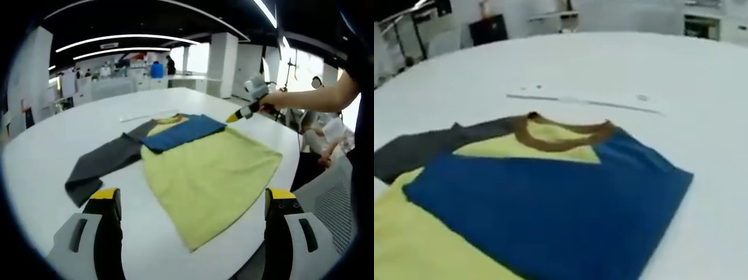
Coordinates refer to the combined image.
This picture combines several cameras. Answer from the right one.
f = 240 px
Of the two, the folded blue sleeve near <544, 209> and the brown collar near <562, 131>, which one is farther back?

brown collar

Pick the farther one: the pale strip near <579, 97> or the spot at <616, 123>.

pale strip near <579, 97>

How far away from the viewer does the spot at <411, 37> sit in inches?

174.0

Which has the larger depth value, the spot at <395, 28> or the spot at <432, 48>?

spot at <395, 28>

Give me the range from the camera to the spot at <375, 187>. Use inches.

12.1

